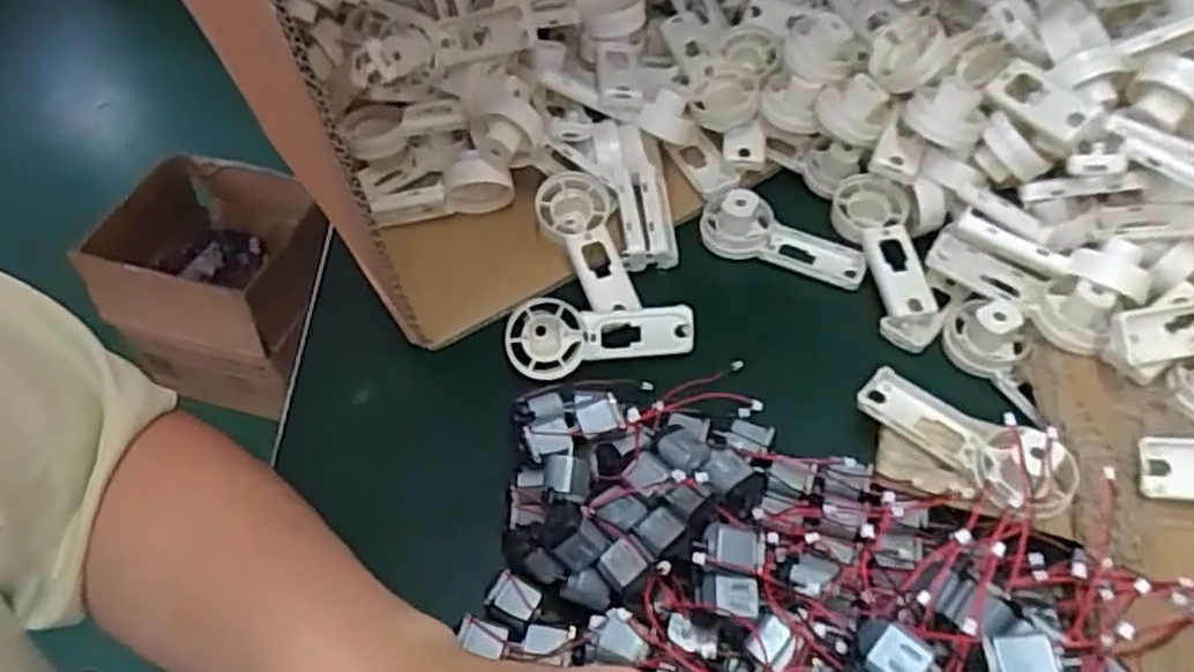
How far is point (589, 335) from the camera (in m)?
0.412
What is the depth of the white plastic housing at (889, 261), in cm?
44.6
